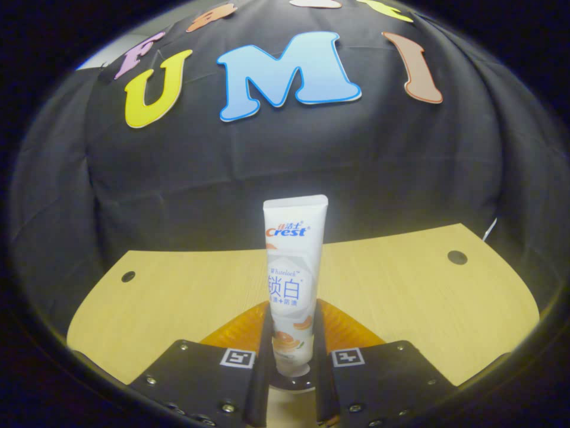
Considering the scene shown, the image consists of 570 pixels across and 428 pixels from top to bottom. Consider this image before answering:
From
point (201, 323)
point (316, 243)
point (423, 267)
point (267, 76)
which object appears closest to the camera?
point (316, 243)

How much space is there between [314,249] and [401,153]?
1.447 ft

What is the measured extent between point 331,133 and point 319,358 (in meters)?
0.44

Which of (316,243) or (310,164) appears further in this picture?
(310,164)

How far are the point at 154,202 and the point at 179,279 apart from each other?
0.29 metres

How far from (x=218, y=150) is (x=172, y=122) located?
186 mm

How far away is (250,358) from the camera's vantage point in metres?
0.06

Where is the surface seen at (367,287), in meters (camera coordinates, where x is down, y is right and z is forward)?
(0.150, 0.149, 0.298)

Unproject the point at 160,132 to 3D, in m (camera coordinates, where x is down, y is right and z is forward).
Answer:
(-0.264, -0.359, 0.410)

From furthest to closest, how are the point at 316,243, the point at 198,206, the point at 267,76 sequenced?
the point at 198,206 → the point at 267,76 → the point at 316,243

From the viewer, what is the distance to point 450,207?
434 mm

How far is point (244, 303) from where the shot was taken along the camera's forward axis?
0.975ft

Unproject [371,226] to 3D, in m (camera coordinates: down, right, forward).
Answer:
(0.036, 0.232, 0.470)

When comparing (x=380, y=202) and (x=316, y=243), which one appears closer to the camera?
(x=316, y=243)

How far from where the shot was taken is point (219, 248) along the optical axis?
52.3cm

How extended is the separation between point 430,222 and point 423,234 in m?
0.09

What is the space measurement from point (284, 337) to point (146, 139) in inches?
24.76

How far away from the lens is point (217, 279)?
36.3 centimetres

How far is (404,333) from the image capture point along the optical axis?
0.612 feet

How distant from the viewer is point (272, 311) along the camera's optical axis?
0.373ft

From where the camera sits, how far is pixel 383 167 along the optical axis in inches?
16.08

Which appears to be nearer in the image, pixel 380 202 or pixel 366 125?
pixel 366 125

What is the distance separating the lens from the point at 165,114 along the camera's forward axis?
0.39 m
